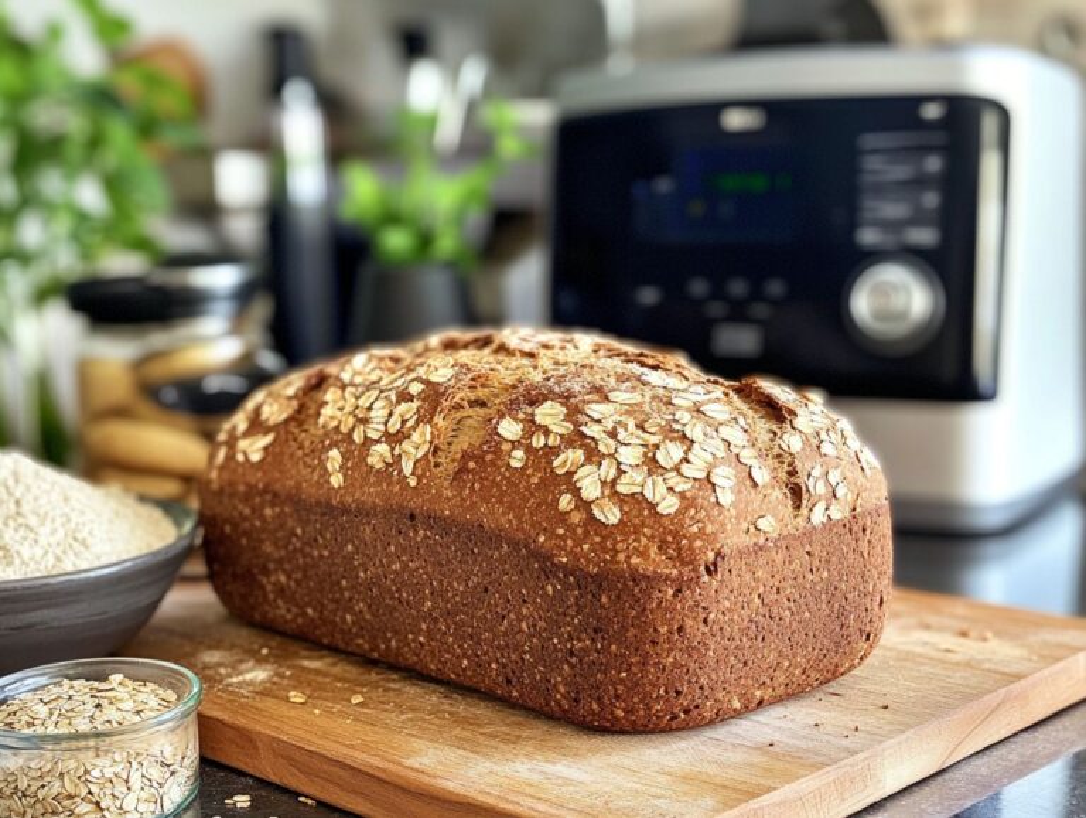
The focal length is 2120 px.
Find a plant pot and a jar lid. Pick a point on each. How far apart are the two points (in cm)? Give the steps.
Plant pot: pixel (406, 303), depth ≈ 136.4 cm
Jar lid: pixel (168, 292), depth ≈ 110.4 cm
Difference in the image plane ≈ 10.7 cm
Depth difference = 136.4 − 110.4 = 26.0 cm
Straight-line distance = √(difference in the image plane² + depth difference²) = √(10.7² + 26.0²) = 28.1 cm
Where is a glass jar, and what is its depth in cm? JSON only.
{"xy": [167, 370], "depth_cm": 110.0}
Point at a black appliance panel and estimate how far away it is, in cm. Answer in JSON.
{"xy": [778, 234], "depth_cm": 117.3}
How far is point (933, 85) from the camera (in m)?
1.131
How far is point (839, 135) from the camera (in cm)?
115.4
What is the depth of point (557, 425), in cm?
83.1
